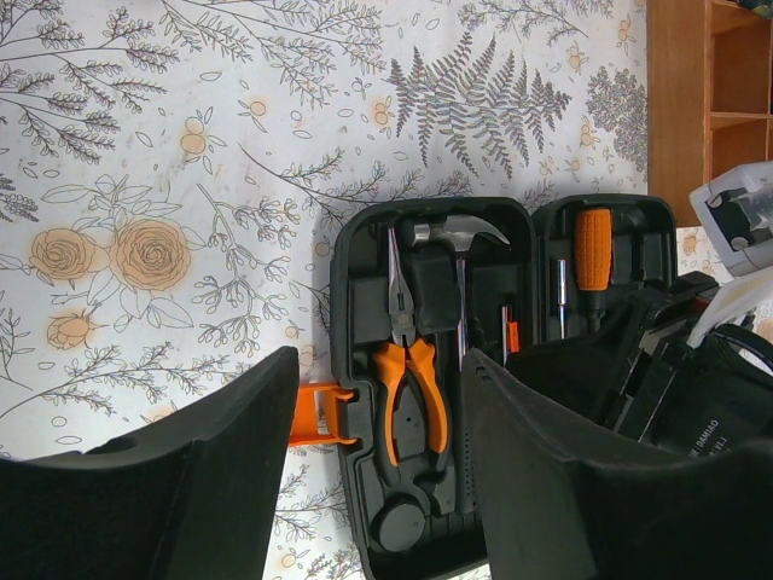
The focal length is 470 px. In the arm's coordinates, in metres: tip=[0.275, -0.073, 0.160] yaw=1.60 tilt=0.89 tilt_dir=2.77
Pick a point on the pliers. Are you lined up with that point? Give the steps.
Pliers: pixel (390, 357)
Going straight down, the gripper lands at: (274, 310)
Gap right in the picture ≈ 0.064 m
Gap up in the picture ≈ -0.029 m
Picture right, in the arm's axes = (cos(yaw), sin(yaw)) = (cos(1.60), sin(1.60)) = (-0.029, 1.000)
Picture up, in the arm's axes = (-sin(yaw), cos(yaw)) = (-1.000, -0.029)
Move = gap right × picture right + gap up × picture up = 0.064 × (-0.029, 1.000) + (-0.029) × (-1.000, -0.029) = (0.027, 0.065) m
New position = tip + move = (0.275, -0.073) + (0.027, 0.065) = (0.302, -0.008) m
Distance to move = √(0.027² + 0.065²) = 0.070 m
Lined up (within 0.02 m)? 0.070 ≥ 0.02, so no
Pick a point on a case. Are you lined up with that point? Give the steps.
Case: pixel (417, 528)
Going straight down, the gripper lands at: (274, 310)
Gap right in the picture ≈ 0.089 m
Gap up in the picture ≈ -0.151 m
Picture right, in the arm's axes = (cos(yaw), sin(yaw)) = (cos(1.60), sin(1.60)) = (-0.029, 1.000)
Picture up, in the arm's axes = (-sin(yaw), cos(yaw)) = (-1.000, -0.029)
Move = gap right × picture right + gap up × picture up = 0.089 × (-0.029, 1.000) + (-0.151) × (-1.000, -0.029) = (0.148, 0.093) m
New position = tip + move = (0.275, -0.073) + (0.148, 0.093) = (0.423, 0.020) m
Distance to move = √(0.148² + 0.093²) = 0.175 m
Lined up (within 0.02 m)? 0.175 ≥ 0.02, so no
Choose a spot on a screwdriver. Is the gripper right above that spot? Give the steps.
Screwdriver: pixel (594, 222)
Going straight down, the gripper lands at: (274, 310)
Gap right in the picture ≈ 0.231 m
Gap up in the picture ≈ 0.058 m
Picture right, in the arm's axes = (cos(yaw), sin(yaw)) = (cos(1.60), sin(1.60)) = (-0.029, 1.000)
Picture up, in the arm's axes = (-sin(yaw), cos(yaw)) = (-1.000, -0.029)
Move = gap right × picture right + gap up × picture up = 0.231 × (-0.029, 1.000) + 0.058 × (-1.000, -0.029) = (-0.065, 0.229) m
New position = tip + move = (0.275, -0.073) + (-0.065, 0.229) = (0.210, 0.156) m
Distance to move = √((-0.065)² + 0.229²) = 0.238 m
Lined up (within 0.02 m)? 0.238 ≥ 0.02, so no
